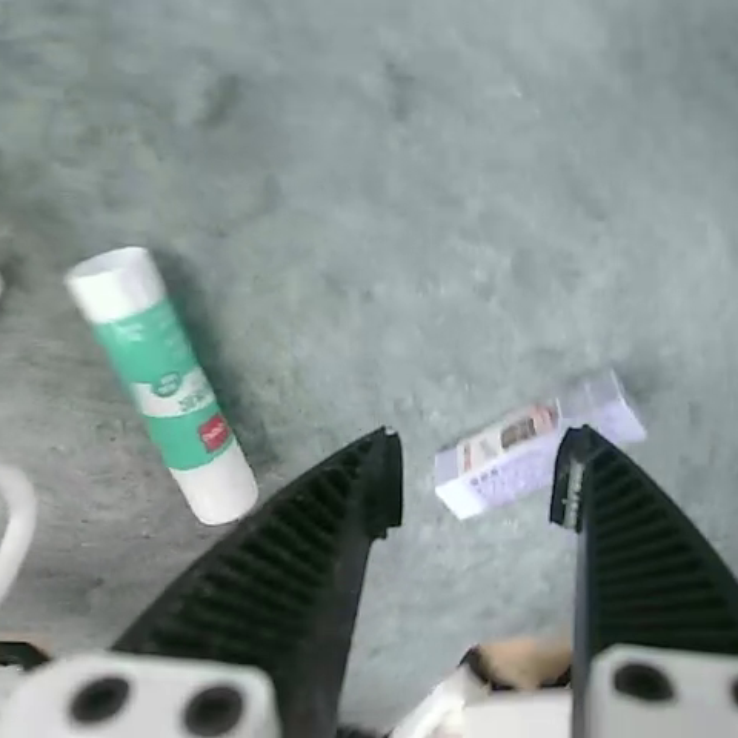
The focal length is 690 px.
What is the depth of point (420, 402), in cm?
19.9
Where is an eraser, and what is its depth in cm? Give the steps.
Location: (537, 443)
Edge pixels: (436, 491), (629, 399)
Size in the image = sqrt((629 - 436)^2 + (491 - 399)^2) = 214 px
True size: about 6.2 cm
Depth = focal length * true size / size in the image = 690 * 6.2 / 214 = 20.0 cm
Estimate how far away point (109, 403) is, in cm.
20.4
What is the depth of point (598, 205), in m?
0.167
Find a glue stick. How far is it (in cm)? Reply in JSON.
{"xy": [159, 385], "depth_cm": 18.1}
